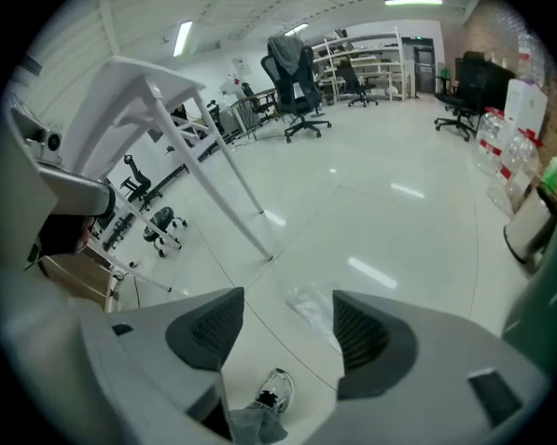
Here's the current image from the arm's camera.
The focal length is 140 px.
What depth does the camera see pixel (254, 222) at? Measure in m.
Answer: Its depth is about 0.805 meters.
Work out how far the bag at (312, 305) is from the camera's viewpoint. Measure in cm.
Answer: Around 42.5 centimeters.
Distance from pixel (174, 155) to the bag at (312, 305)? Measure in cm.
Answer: Estimated: 419.0 centimeters.
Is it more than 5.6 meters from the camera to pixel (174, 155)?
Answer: No
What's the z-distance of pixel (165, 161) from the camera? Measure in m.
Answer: Somewhere near 2.852 meters.
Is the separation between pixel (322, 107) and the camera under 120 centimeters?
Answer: No
